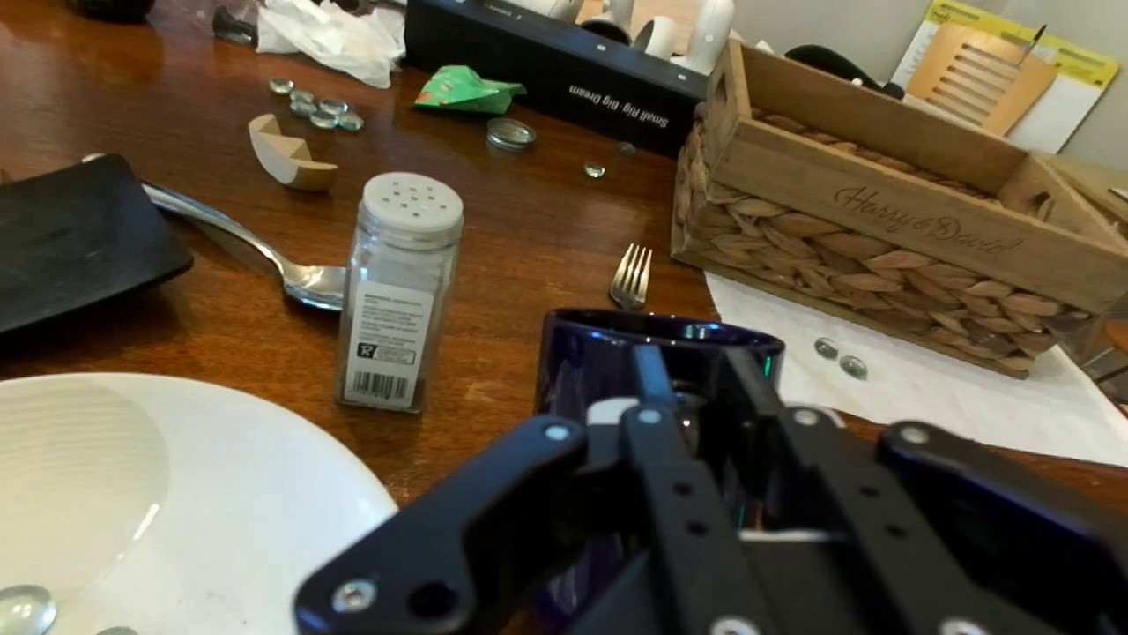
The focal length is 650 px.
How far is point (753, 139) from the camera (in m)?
0.426
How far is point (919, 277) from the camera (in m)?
0.468
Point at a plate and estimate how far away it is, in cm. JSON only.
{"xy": [189, 496], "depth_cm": 24.3}
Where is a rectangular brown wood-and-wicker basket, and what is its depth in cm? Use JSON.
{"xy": [856, 205], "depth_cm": 44.3}
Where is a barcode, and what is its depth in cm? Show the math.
Position in the image: (385, 386)
Edge pixels: (352, 382), (407, 390)
Span in pixels = √((407 − 352)² + (390 − 382)²) = 56 px
Real span ≈ 2.4 cm
Distance = focal length × real span / span in pixels = 650 × 2.4 / 56 = 27.9 cm
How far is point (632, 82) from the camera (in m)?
0.611
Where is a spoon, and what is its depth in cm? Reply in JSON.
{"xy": [311, 283], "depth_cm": 34.4}
